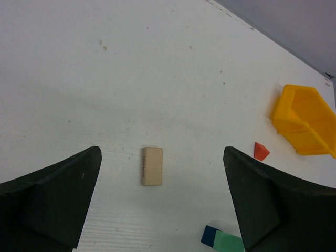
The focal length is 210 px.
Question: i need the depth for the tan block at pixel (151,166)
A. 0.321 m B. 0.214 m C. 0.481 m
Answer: A.

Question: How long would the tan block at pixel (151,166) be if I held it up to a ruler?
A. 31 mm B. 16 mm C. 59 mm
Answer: C.

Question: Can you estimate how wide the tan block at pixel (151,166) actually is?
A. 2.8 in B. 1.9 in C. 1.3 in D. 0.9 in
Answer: C.

